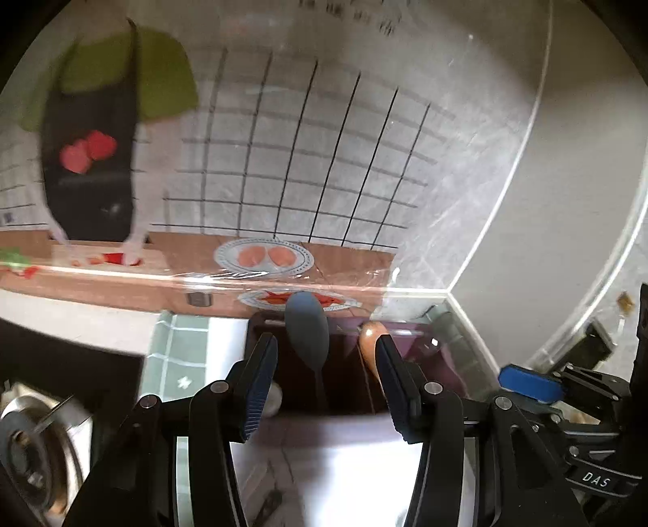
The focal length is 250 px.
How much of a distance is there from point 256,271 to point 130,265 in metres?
0.168

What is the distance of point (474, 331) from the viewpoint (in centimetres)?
33.8

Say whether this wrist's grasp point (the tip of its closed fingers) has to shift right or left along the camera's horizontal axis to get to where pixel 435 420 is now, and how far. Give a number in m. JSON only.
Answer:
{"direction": "right", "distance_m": 0.034}

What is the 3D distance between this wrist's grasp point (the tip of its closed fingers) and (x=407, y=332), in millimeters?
129

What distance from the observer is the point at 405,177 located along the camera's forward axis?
0.254 metres

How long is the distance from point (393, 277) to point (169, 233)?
0.300m

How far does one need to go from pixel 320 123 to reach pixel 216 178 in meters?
0.111

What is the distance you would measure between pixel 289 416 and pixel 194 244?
207mm

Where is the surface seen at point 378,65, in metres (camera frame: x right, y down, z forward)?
(0.050, -0.194, 0.168)

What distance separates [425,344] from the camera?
225 mm

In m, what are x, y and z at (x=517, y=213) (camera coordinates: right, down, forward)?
(0.278, -0.087, 0.271)

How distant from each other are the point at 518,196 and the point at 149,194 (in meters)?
0.467

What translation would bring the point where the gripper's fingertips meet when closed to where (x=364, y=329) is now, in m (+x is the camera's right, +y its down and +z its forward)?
(0.035, 0.014, 0.081)

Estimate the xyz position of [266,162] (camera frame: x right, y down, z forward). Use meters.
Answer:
(-0.055, -0.105, 0.214)

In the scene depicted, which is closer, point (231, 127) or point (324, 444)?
point (231, 127)

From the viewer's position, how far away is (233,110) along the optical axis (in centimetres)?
17.4

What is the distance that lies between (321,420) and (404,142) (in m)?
0.264

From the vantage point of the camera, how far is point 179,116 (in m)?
0.162

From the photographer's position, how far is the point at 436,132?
22.2cm

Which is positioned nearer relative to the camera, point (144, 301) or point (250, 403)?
point (250, 403)

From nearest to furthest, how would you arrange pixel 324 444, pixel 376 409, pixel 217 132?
pixel 376 409 < pixel 217 132 < pixel 324 444

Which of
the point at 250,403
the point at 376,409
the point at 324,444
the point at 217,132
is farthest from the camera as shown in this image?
the point at 324,444

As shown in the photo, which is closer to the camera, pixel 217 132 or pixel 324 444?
pixel 217 132

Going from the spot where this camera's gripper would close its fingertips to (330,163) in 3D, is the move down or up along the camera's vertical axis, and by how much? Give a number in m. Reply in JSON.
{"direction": "up", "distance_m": 0.144}

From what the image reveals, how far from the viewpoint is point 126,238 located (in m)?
0.220

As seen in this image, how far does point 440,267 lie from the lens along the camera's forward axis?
36.4cm

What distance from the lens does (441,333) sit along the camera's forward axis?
14.34 inches
